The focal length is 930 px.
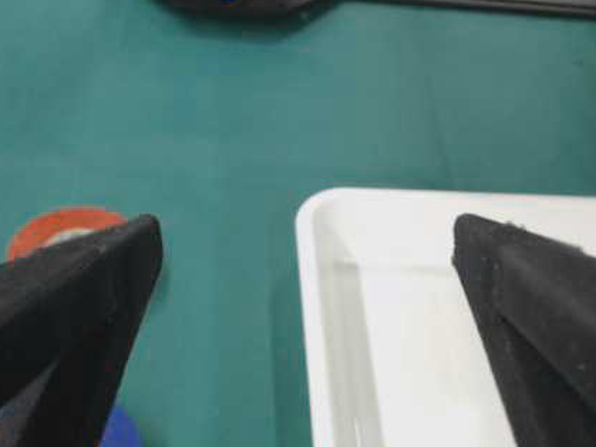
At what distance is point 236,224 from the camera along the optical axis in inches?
21.88

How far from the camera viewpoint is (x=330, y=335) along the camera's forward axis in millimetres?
465

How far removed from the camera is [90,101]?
2.071ft

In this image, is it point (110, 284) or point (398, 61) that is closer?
point (110, 284)

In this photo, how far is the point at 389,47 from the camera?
0.729 metres

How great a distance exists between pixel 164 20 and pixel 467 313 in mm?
351

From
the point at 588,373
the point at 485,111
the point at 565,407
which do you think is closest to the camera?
the point at 588,373

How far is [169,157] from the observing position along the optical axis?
596 mm

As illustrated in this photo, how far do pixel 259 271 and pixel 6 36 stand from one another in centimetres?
29.3

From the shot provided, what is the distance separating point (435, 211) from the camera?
52.5cm

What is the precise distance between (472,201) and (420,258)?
4.6 centimetres

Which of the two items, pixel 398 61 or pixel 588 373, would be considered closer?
pixel 588 373

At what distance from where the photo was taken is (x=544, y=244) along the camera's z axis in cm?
12.7

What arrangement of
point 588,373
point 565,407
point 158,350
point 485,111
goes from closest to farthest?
point 588,373 < point 565,407 < point 158,350 < point 485,111

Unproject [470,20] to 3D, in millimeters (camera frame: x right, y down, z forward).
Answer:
(146, -172, 776)

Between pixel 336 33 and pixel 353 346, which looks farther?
pixel 336 33

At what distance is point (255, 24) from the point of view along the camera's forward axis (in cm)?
73.0

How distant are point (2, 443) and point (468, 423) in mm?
369

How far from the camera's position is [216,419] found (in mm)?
451

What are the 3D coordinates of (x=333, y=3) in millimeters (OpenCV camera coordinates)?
(30, -184, 769)

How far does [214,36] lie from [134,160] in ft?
0.537

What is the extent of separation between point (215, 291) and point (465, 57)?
0.329m

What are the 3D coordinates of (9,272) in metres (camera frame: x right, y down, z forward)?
(-0.036, 0.006, 0.118)
